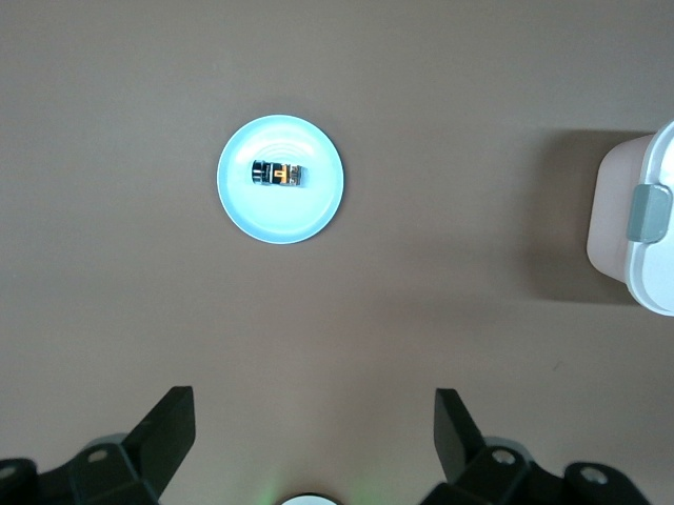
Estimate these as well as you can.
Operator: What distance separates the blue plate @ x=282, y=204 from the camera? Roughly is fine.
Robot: 24 inches.
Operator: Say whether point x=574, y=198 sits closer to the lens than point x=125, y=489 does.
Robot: No.
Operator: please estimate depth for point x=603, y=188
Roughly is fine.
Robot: 22 inches.
